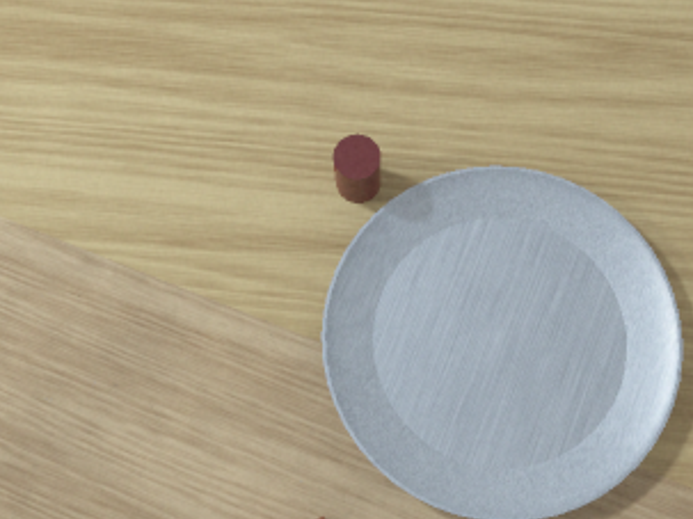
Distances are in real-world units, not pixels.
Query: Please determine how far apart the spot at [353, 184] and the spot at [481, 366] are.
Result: 128 millimetres
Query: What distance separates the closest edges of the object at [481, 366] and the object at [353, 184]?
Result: 12 millimetres
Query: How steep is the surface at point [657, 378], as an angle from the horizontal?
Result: 22 deg
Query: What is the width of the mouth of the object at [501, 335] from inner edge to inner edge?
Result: 201 millimetres
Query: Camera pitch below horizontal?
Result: 75 deg
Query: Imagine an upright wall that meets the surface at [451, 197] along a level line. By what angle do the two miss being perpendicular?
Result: 20 deg
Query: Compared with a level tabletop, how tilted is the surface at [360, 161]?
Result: 1 deg
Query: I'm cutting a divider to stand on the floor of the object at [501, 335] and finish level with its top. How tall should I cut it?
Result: 11 millimetres
